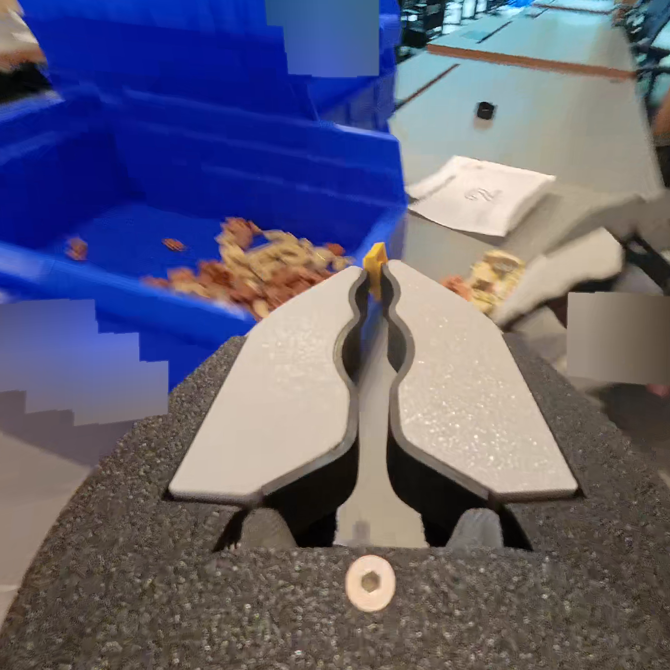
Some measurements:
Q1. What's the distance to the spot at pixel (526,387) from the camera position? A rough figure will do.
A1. I'd estimate 0.08m.

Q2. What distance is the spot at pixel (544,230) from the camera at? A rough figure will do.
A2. Roughly 0.44m from the viewpoint.

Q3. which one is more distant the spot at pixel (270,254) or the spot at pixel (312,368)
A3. That would be the spot at pixel (270,254).

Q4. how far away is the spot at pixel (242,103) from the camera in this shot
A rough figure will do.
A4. About 0.34m from the camera.

